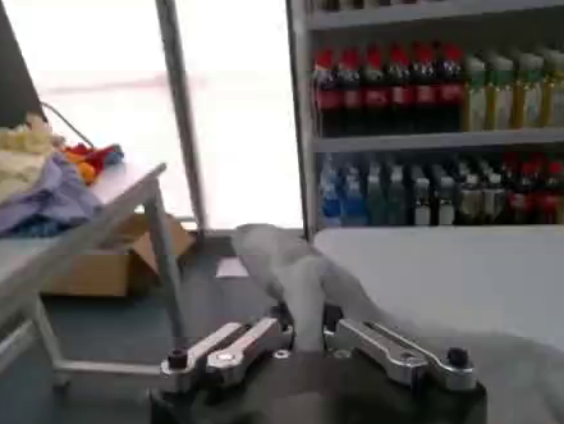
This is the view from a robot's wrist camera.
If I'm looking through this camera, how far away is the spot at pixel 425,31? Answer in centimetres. 146.1cm
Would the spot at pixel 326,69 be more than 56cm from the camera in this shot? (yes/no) Yes
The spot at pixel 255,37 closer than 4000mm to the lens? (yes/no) Yes
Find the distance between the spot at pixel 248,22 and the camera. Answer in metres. 1.827m
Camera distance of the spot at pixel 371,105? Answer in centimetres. 126.6cm
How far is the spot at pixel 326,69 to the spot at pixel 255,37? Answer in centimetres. 71.2cm
